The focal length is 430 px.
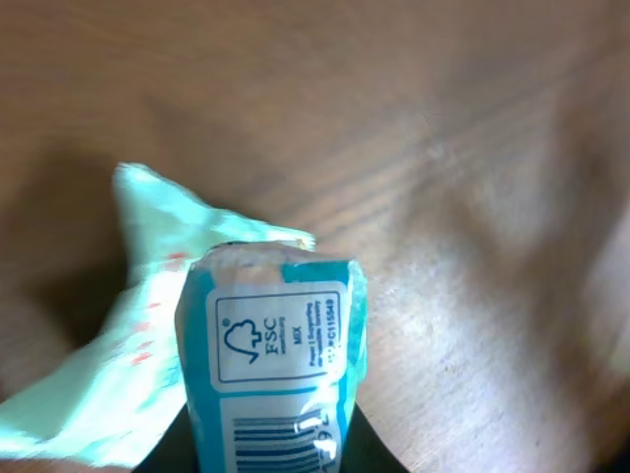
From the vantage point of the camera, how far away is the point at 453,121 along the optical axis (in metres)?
0.243

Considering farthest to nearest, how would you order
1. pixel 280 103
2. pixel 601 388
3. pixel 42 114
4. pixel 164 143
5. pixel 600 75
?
1. pixel 601 388
2. pixel 600 75
3. pixel 280 103
4. pixel 164 143
5. pixel 42 114

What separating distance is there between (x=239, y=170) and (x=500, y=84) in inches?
6.42

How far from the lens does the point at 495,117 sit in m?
0.257

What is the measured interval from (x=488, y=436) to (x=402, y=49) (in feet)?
0.876

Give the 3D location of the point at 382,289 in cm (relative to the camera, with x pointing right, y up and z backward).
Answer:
(3.7, -3.0, -24.3)

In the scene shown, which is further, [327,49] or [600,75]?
[600,75]

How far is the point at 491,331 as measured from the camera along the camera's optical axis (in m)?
0.292

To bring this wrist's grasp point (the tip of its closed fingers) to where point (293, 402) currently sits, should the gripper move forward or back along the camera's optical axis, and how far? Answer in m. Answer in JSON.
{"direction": "back", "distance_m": 0.036}

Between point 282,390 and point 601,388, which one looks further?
point 601,388

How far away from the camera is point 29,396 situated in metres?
0.134

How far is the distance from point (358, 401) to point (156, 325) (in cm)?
15.2

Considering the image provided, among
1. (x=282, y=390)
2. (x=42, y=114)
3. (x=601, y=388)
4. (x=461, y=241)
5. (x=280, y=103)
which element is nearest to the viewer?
(x=282, y=390)

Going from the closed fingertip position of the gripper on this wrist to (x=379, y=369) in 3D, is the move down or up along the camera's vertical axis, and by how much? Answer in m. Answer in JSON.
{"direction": "down", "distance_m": 0.044}

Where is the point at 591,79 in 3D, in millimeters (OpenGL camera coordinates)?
(175, 100, -288)

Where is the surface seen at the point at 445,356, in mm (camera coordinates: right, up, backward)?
(81, -76, -277)

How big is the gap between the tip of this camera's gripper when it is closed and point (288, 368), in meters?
0.041

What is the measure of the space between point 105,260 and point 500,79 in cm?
23.3

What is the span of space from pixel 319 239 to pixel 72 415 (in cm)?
13.2

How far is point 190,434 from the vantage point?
0.065m

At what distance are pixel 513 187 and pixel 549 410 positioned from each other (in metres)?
0.184

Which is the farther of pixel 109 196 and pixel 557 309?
pixel 557 309

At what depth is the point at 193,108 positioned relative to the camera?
6.99 inches

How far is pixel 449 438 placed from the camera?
0.967 feet

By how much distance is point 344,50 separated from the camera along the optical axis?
0.672ft

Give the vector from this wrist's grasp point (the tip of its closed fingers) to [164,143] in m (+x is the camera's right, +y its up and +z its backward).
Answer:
(-0.053, 0.073, -0.080)

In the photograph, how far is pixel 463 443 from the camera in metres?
0.303
